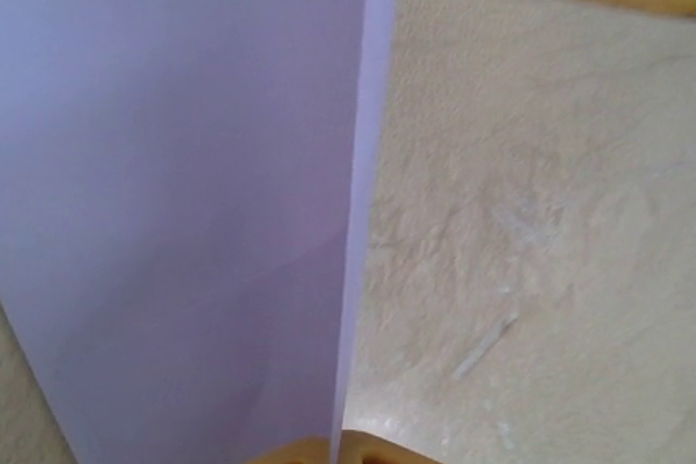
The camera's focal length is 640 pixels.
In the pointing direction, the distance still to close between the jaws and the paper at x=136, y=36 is 4 centimetres.
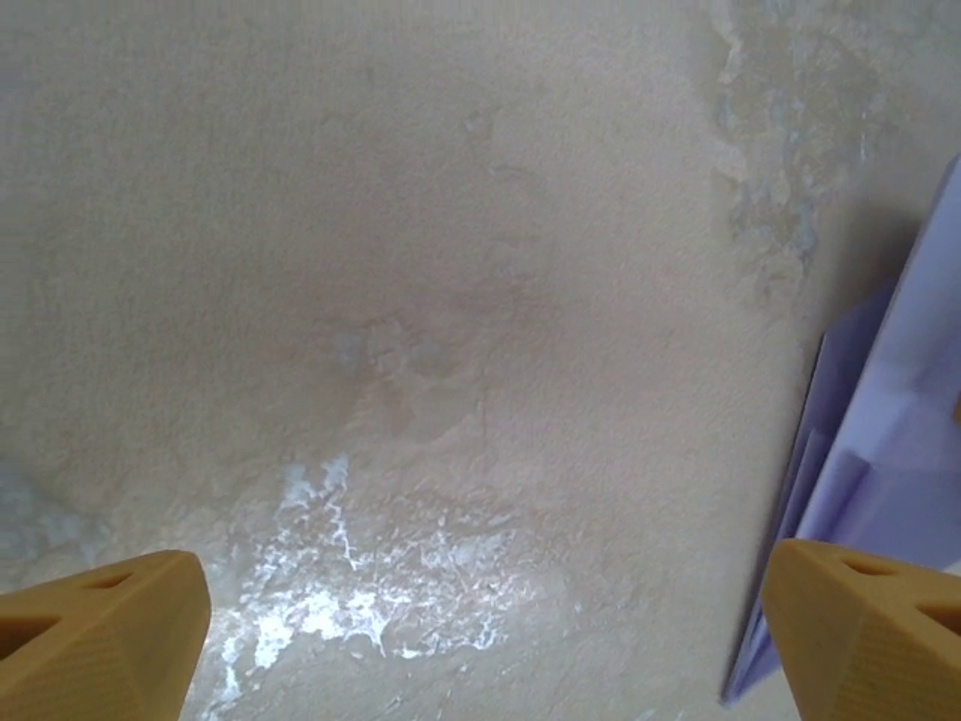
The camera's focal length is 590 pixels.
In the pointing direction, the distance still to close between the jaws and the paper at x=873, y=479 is 10 centimetres.
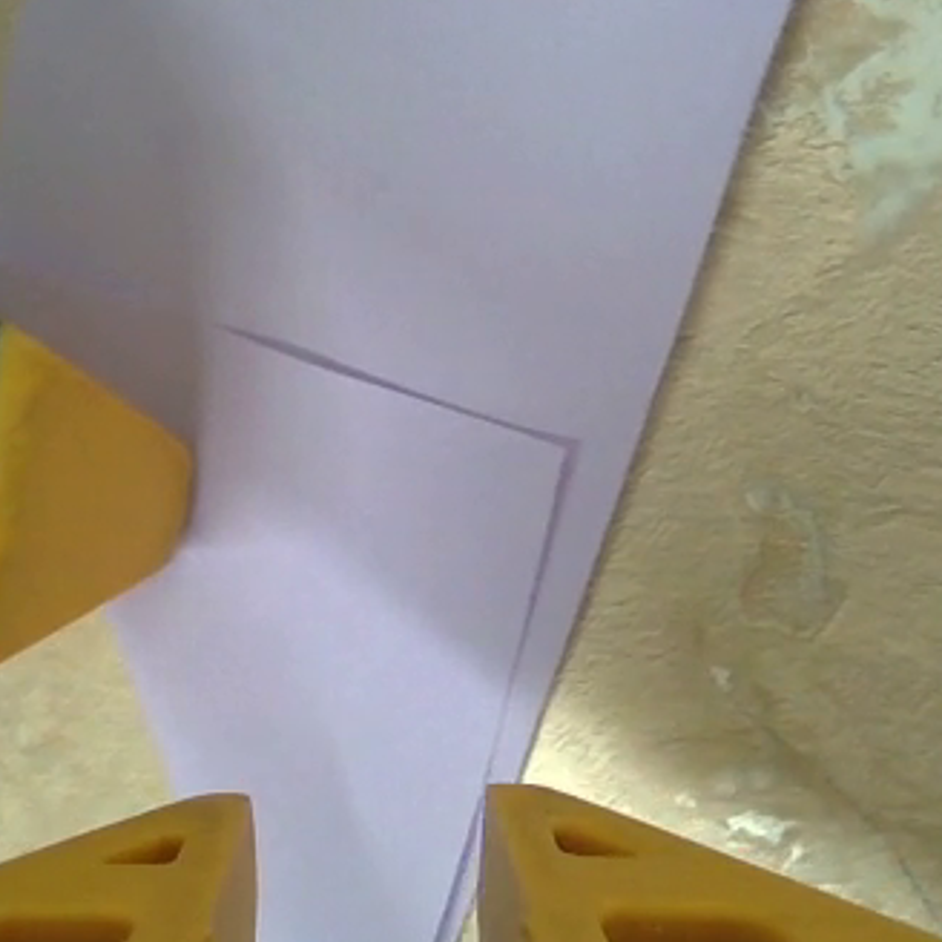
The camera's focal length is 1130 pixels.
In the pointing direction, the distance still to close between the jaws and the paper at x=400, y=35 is 6 centimetres.
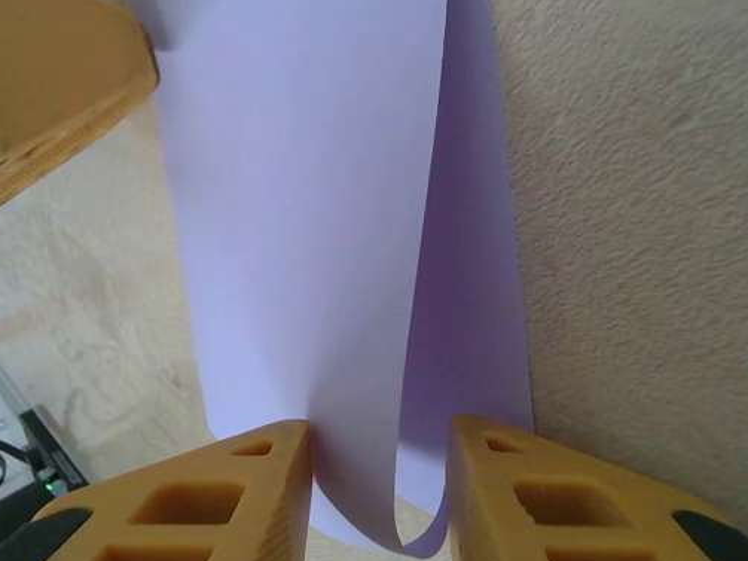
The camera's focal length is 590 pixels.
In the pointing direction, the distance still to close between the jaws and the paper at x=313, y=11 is 3 centimetres.
